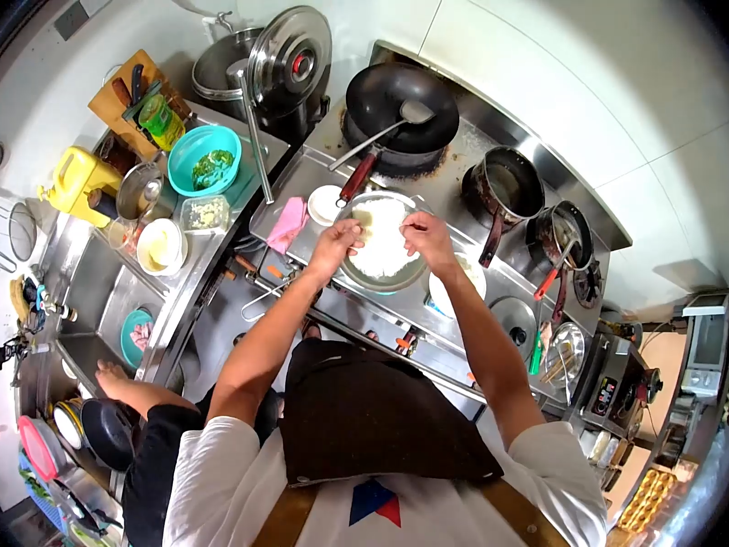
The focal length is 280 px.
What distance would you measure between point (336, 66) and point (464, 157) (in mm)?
613

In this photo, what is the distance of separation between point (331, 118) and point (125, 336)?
3.594 ft

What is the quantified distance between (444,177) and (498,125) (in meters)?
0.35

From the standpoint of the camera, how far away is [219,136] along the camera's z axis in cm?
67.5

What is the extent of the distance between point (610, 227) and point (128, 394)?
5.945ft

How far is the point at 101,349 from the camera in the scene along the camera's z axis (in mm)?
1209

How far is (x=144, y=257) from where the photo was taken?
1.969ft

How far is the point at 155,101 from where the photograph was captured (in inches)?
18.24

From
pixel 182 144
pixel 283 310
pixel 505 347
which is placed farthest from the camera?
pixel 182 144

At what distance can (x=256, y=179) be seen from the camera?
708 millimetres

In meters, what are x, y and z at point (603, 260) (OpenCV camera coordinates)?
(1.043, -0.060, 0.884)

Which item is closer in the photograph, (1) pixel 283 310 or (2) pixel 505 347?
(2) pixel 505 347

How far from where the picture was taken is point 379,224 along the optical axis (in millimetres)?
691

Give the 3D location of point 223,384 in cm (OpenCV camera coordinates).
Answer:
(-20.1, 15.9, 34.1)

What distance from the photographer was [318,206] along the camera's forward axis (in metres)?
0.72

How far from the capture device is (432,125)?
29.33 inches

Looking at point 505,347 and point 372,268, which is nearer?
point 505,347

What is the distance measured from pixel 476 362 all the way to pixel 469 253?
0.46 meters

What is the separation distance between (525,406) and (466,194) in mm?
650

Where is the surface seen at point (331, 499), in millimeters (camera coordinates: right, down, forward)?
(-28, 203, 190)

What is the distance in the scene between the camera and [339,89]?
987mm

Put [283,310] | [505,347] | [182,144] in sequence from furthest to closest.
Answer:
[182,144], [283,310], [505,347]

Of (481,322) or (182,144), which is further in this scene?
(182,144)
